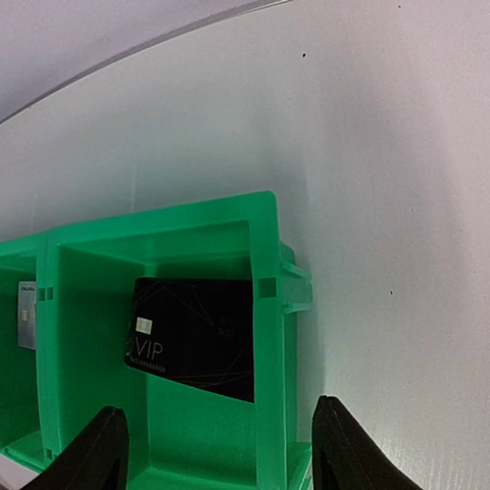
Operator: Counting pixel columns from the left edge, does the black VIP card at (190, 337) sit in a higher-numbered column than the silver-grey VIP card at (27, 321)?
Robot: Yes
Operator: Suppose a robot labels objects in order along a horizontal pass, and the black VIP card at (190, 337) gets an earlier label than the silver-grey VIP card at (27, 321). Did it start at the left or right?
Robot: Right
